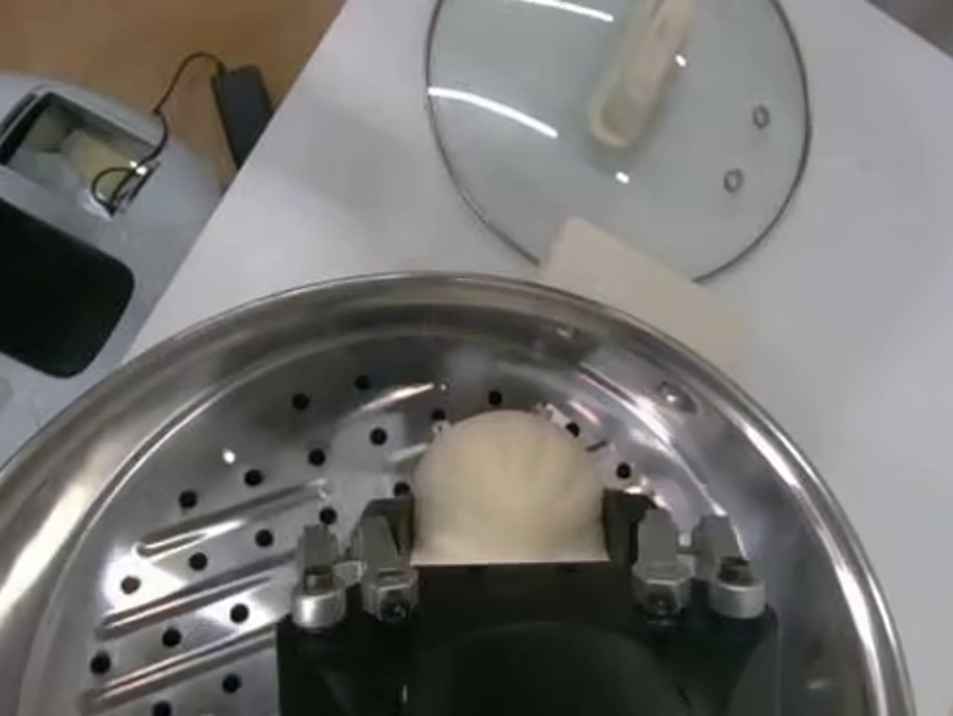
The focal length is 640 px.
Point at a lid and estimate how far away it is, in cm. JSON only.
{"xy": [617, 125], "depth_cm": 40.4}
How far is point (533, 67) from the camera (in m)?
0.440
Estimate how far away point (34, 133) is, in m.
0.949
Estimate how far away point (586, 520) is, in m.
0.218
